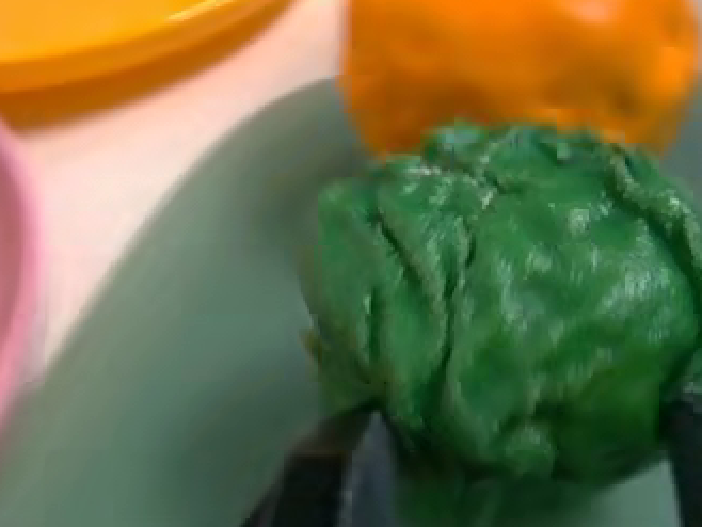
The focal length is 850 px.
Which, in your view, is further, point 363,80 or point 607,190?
point 363,80

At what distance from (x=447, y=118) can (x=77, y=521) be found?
0.308 ft

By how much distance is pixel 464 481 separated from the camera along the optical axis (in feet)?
0.317

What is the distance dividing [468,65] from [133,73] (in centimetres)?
12.4

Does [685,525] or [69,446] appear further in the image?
[69,446]

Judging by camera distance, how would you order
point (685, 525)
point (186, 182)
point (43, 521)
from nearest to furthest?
point (685, 525) → point (43, 521) → point (186, 182)

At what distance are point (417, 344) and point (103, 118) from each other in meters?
0.158

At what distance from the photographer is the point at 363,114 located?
0.172 metres

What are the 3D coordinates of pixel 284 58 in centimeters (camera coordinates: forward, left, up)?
(24.2, 1.7, 5.6)

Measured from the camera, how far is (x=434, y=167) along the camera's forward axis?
10.8 cm

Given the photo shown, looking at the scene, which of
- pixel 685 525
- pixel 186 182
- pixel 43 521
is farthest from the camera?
pixel 186 182

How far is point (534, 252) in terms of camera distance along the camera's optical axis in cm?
9.6

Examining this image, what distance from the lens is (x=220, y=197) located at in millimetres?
198

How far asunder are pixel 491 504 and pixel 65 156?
155 millimetres

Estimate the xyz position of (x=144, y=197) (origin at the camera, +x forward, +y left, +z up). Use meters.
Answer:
(0.202, 0.047, 0.015)

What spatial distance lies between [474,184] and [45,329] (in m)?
0.103

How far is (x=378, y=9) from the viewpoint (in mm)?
161

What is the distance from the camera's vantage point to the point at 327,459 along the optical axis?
8.0cm

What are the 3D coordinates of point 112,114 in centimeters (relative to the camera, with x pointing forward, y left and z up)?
(22.9, 6.0, 3.8)

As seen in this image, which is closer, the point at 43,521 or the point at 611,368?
the point at 611,368

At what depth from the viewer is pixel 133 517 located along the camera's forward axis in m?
0.137

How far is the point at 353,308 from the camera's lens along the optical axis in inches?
3.85

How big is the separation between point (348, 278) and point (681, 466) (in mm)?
43
